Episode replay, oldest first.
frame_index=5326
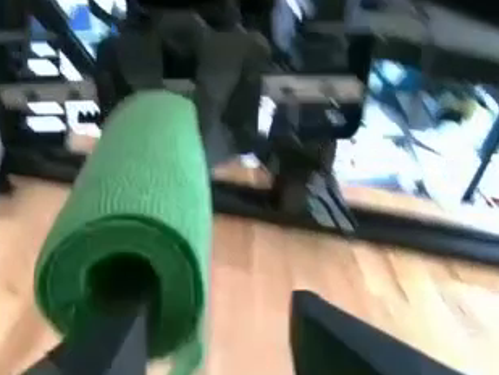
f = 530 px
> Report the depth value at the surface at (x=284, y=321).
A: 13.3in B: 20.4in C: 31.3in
B: 20.4in
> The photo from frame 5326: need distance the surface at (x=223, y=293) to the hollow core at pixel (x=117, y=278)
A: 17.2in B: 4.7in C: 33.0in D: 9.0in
A: 17.2in
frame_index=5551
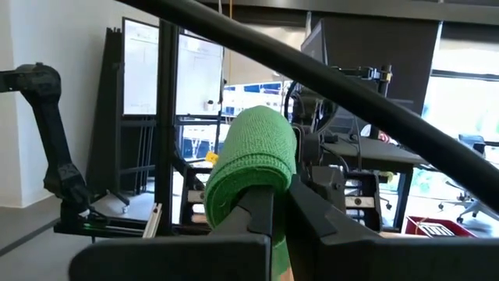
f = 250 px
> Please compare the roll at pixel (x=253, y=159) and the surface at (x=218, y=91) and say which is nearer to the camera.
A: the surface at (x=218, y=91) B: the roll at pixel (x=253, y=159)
B: the roll at pixel (x=253, y=159)
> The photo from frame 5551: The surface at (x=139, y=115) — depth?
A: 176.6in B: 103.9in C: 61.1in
B: 103.9in
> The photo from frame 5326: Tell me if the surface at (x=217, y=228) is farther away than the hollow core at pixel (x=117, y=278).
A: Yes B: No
A: Yes
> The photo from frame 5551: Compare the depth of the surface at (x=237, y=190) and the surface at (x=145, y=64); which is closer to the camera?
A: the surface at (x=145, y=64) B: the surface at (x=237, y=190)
B: the surface at (x=237, y=190)
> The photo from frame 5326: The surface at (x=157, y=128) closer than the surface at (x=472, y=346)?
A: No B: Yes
B: Yes
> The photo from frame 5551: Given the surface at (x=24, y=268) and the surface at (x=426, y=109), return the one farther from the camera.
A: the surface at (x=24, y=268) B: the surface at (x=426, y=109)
B: the surface at (x=426, y=109)
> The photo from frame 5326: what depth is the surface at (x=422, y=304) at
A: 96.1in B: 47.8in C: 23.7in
C: 23.7in
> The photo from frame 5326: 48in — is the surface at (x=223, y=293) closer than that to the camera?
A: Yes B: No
A: Yes
